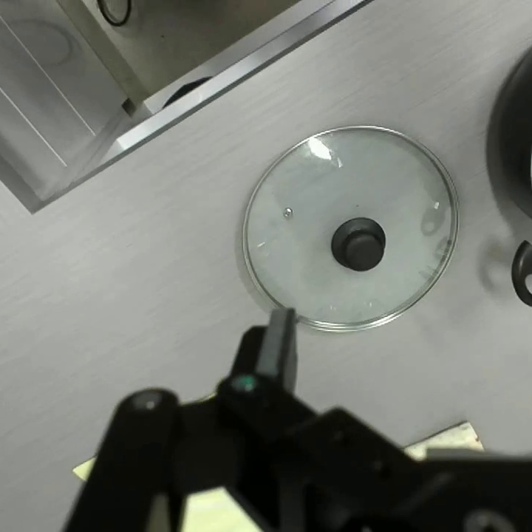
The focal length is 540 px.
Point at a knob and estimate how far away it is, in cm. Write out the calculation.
Position in the image: (357, 237)
Edge pixels: (332, 244), (384, 244)
Span in pixels = 384 - 332 = 52 px
Real span ~ 5.9 cm
Depth = focal length * real span / span in pixels = 540 * 5.9 / 52 = 61.3 cm
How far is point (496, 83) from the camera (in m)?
0.571
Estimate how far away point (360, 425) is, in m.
0.096
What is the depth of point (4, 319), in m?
0.593
